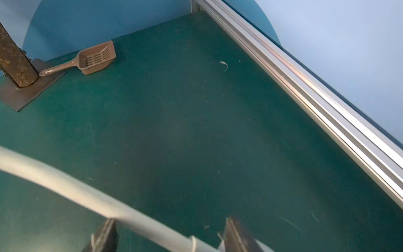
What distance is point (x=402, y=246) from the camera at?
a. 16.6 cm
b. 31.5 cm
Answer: b
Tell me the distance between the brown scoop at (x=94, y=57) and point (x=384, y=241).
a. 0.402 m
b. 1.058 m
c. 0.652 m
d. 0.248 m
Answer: c
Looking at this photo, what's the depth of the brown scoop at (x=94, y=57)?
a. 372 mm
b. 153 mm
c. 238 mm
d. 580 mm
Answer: d
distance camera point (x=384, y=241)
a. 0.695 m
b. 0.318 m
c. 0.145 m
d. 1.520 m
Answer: b
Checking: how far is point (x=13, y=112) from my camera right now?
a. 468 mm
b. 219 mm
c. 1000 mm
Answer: a
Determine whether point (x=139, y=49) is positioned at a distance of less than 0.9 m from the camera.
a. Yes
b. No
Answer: a
